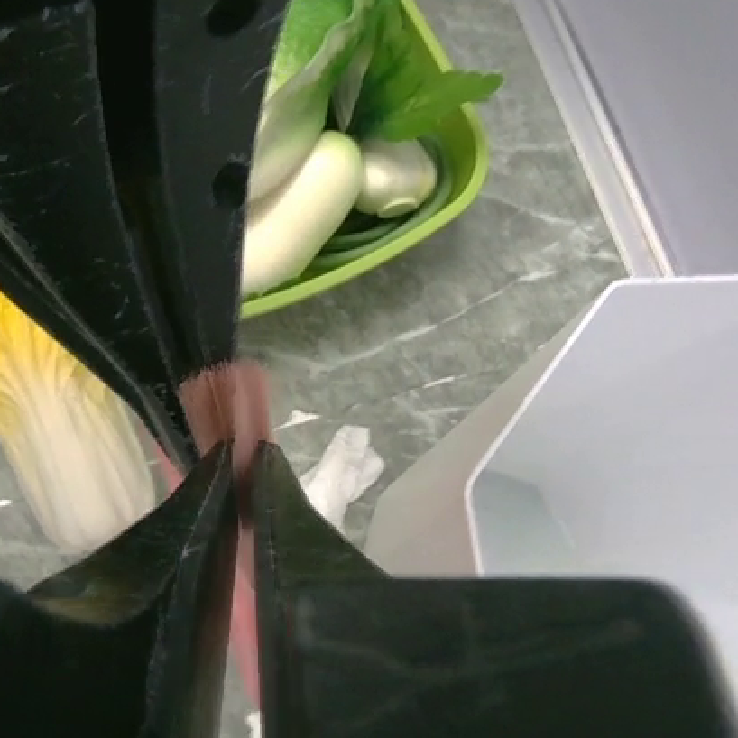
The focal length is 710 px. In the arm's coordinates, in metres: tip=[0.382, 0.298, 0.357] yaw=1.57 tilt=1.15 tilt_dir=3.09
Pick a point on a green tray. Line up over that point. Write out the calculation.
Green tray: pixel (464, 152)
Spot straight below the gripper: (214, 538)
Error right in the picture ≈ 0.166 m
Error up in the picture ≈ 0.258 m
Picture right, in the arm's axes = (cos(yaw), sin(yaw)) = (cos(1.57), sin(1.57)) = (0.001, 1.000)
Picture up, in the arm's axes = (-sin(yaw), cos(yaw)) = (-1.000, 0.001)
Move = error right × picture right + error up × picture up = 0.166 × (0.001, 1.000) + 0.258 × (-1.000, 0.001) = (-0.258, 0.166) m
Target = tip + move = (0.382, 0.298) + (-0.258, 0.166) = (0.124, 0.464) m
Length of the move = √((-0.258)² + 0.166²) = 0.307 m
Lined up already (within 0.02 m)? 0.307 ≥ 0.02, so no
